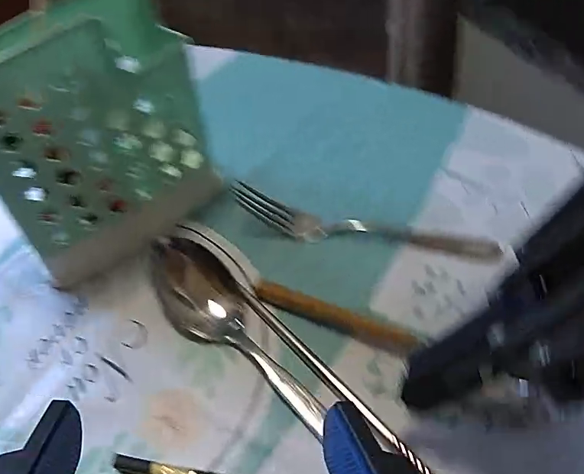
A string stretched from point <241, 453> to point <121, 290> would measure 12.3 cm.
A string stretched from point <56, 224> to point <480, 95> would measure 66.3 cm.
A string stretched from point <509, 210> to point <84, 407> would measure 28.4 cm.
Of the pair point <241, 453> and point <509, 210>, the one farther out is point <509, 210>.
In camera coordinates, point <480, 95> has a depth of 68.8 cm.
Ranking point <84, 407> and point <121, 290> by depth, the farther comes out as point <121, 290>.
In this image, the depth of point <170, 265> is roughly 24.3 cm.
